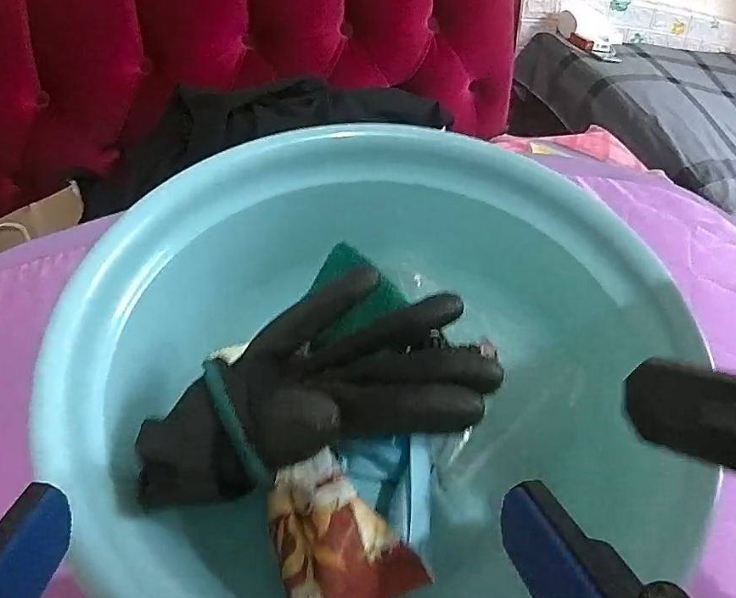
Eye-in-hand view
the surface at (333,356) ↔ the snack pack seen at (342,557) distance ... 7 centimetres.
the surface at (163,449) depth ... 15 centimetres.
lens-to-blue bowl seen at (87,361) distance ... 16 centimetres.
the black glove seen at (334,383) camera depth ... 17 centimetres.
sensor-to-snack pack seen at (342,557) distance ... 16 centimetres.
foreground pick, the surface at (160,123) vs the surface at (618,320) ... The surface at (618,320).
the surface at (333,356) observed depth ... 18 centimetres.
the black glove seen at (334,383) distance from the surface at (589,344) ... 12 centimetres.
